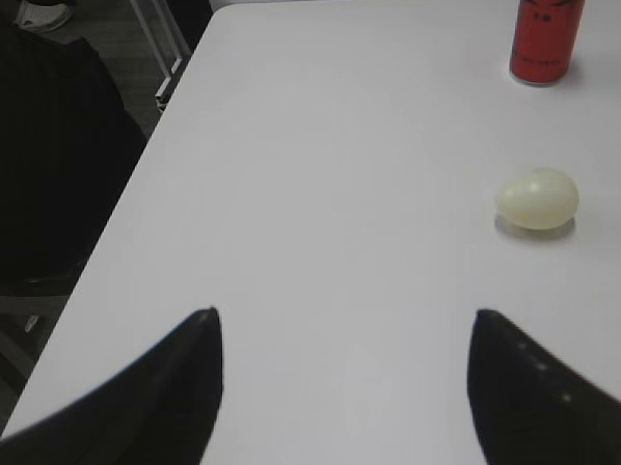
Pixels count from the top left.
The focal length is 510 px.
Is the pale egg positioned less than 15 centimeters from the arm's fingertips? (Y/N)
N

